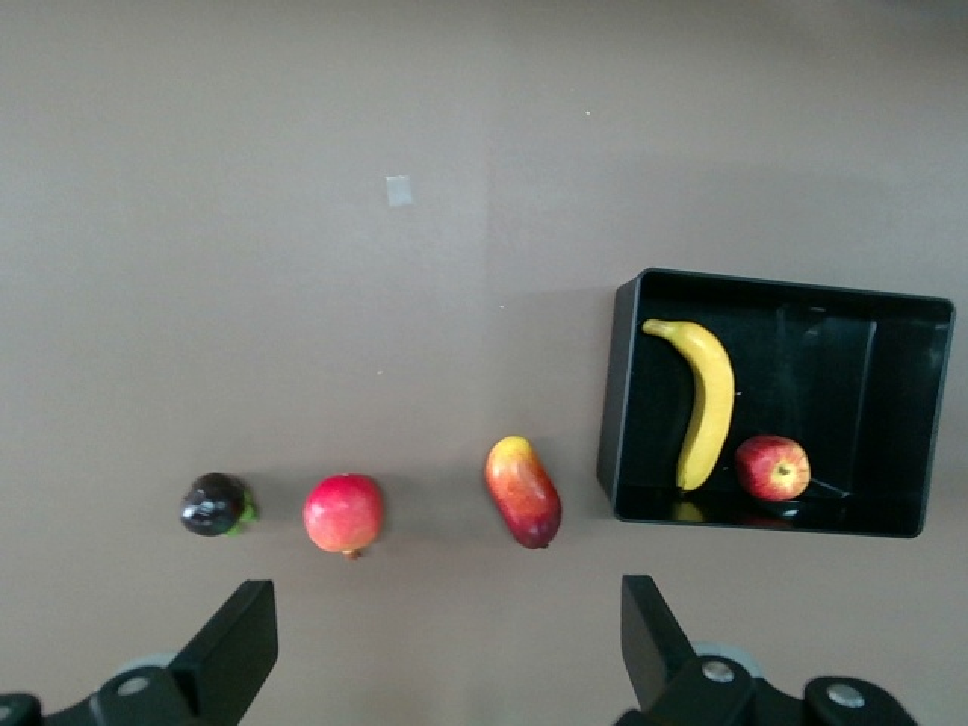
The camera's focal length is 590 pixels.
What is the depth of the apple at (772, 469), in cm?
60.8
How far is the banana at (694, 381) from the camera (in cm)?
62.9
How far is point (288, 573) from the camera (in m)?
0.635
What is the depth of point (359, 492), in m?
0.580
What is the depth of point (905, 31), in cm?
63.0
